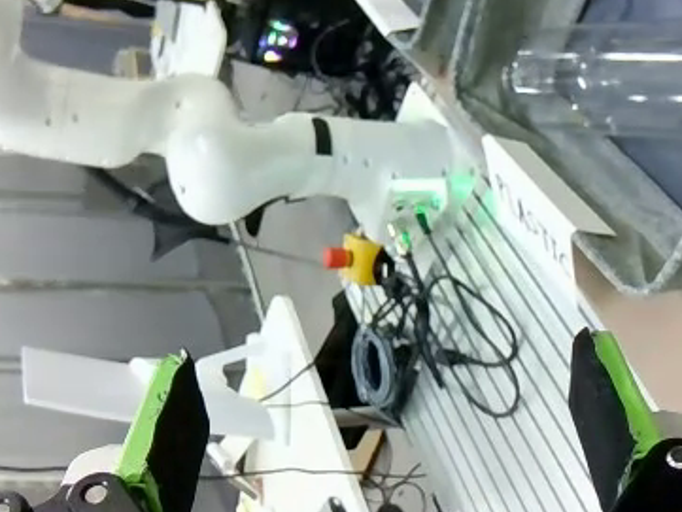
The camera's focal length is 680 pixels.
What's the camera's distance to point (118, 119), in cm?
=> about 76.1 centimetres
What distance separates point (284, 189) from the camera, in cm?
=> about 89.4 centimetres
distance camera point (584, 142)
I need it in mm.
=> about 533 millimetres
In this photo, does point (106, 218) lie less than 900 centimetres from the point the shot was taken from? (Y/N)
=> Y
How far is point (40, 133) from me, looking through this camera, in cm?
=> about 71.4 centimetres
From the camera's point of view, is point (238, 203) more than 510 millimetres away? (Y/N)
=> Y
